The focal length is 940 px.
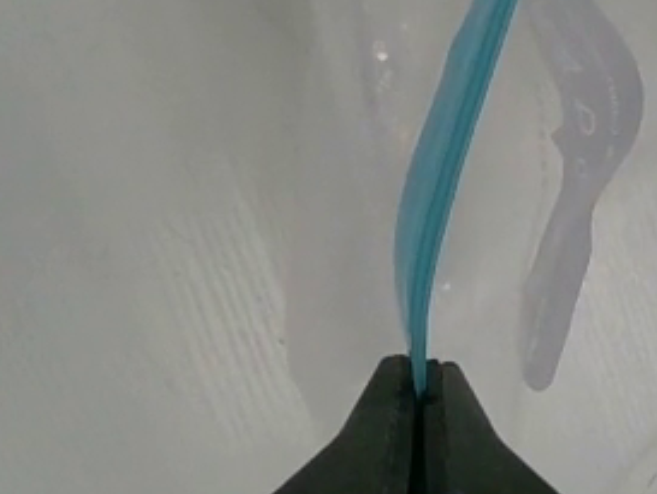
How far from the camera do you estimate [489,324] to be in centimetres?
31.5

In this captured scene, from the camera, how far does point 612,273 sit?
0.304 m

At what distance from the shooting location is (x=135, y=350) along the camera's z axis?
332mm

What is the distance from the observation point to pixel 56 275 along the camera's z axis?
331 millimetres

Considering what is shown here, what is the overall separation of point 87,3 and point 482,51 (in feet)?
0.416

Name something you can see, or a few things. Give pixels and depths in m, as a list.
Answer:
- zipper (480, 63): 0.297 m

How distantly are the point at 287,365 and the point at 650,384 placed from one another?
4.91 inches

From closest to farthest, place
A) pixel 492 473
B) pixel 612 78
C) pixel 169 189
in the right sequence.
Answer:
pixel 492 473 → pixel 612 78 → pixel 169 189

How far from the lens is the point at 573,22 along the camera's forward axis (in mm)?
290

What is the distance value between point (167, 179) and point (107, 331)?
58 mm

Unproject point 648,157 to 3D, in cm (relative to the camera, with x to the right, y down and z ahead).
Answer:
(10.4, -2.9, 29.5)

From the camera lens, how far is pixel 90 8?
1.020 feet

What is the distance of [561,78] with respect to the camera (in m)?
0.294

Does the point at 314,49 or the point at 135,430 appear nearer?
the point at 314,49

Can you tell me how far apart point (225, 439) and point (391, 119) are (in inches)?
4.97

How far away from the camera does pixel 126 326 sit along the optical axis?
33.1 centimetres

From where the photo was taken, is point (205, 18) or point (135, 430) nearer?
point (205, 18)

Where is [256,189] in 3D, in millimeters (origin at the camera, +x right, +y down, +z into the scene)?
(-23, -19, 315)
